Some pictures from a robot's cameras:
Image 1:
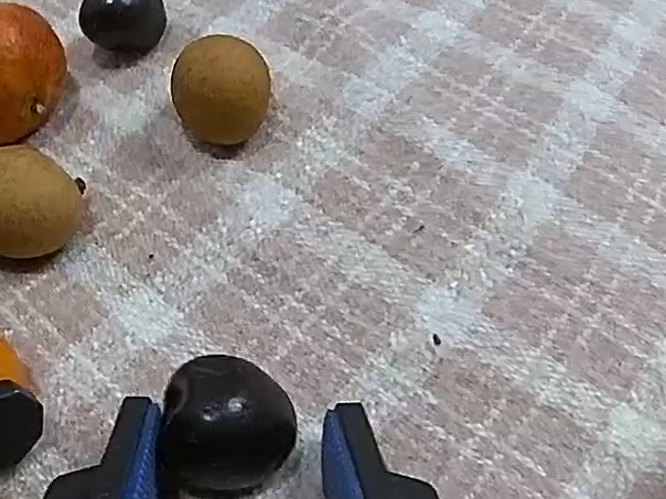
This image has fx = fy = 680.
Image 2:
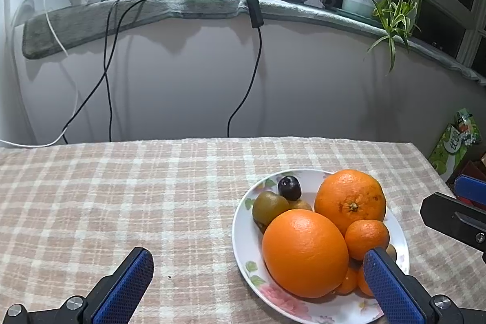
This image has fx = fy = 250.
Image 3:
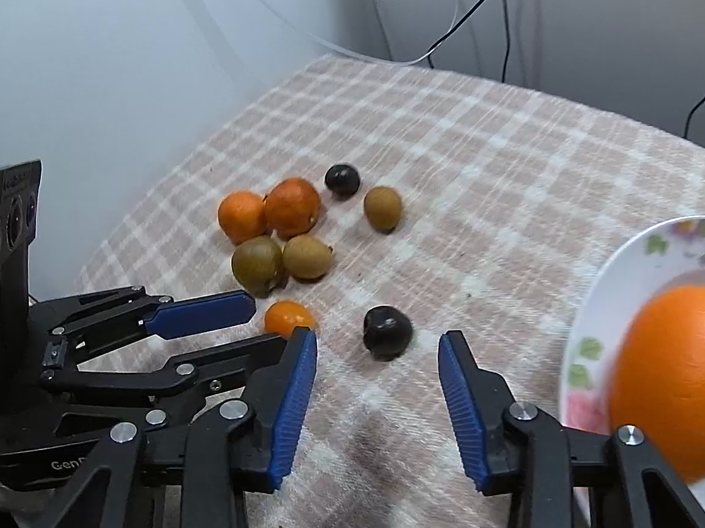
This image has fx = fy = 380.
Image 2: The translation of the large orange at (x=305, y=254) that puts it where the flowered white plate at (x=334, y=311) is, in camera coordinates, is 2.9 cm right, 5.4 cm down and 0.5 cm forward.
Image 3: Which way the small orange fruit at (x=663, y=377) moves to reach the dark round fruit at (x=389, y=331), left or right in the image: left.
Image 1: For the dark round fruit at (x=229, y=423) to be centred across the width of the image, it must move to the right.
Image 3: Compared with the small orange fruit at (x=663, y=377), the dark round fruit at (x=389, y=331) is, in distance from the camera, farther.
